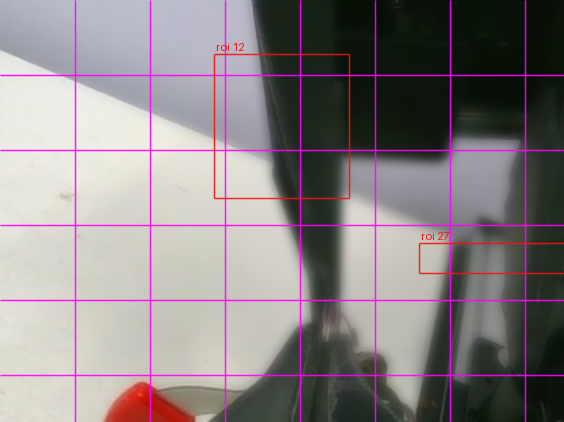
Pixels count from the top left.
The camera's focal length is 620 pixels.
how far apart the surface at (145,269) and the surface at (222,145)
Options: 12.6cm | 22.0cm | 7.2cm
22.0cm
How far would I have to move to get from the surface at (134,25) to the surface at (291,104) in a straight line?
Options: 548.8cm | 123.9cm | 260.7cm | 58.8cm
58.8cm
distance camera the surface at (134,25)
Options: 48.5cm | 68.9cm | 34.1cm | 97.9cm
68.9cm
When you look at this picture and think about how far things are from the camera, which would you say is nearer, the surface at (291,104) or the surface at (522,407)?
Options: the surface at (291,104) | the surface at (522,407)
the surface at (291,104)
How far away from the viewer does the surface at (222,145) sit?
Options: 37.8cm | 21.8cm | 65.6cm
65.6cm
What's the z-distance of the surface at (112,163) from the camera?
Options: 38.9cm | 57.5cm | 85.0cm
57.5cm
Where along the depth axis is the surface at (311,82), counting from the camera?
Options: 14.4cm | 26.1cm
14.4cm
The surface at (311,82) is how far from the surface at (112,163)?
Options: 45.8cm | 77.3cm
45.8cm
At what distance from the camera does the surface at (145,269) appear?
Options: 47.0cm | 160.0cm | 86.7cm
47.0cm
